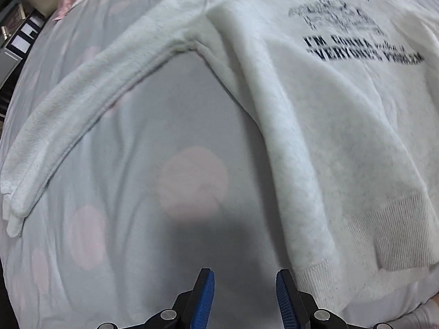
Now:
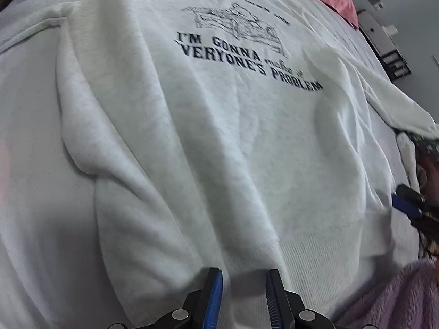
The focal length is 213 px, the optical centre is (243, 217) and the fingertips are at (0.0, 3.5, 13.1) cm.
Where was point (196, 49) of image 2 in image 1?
[327, 51]
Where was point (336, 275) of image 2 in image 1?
out of view
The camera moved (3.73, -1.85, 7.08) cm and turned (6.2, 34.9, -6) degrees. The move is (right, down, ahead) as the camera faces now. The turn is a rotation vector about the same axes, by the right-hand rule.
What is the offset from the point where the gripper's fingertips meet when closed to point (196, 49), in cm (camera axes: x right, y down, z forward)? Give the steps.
Same point in image 1: (327, 51)
Lens distortion: too large to triangulate
Depth by eye ≈ 15.8 cm
Right of the camera ≈ -4.7 cm
Down from the camera ≈ -16.6 cm
Offset = (right, down, depth) - fingertips = (-4.7, -16.6, 15.8) - (0.0, 3.5, 13.1) = (-4.7, -20.1, 2.7) cm
If I closed now, would that point be between the fingertips? no
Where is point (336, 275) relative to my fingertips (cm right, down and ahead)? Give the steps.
Same point in image 1: out of view, so can't triangulate
Depth by eye ≈ 17.3 cm
Right of the camera ≈ 8.3 cm
Down from the camera ≈ 5.2 cm
Offset = (right, down, depth) - fingertips = (8.3, 5.2, 17.3) - (0.0, 3.5, 13.1) = (8.3, 1.7, 4.2) cm
If I closed now, would that point be between the fingertips? no
